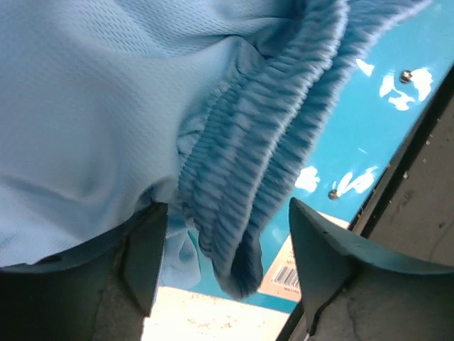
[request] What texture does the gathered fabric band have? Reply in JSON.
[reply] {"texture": "ribbed"}
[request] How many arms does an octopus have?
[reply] Eight arms
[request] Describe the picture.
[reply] Two dark gripper fingers are on either side of a light blue piece of fabric with a ribbed band, above a blue surface with white shapes and a barcode.
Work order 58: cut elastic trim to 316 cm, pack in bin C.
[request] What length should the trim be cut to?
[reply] 316 cm
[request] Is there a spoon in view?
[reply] No, there isn't.
[request] What's the distance from the claw tips to the ribbed elastic waistband seen at (248, 142) (centimeters)?
[reply] 4.7 cm.
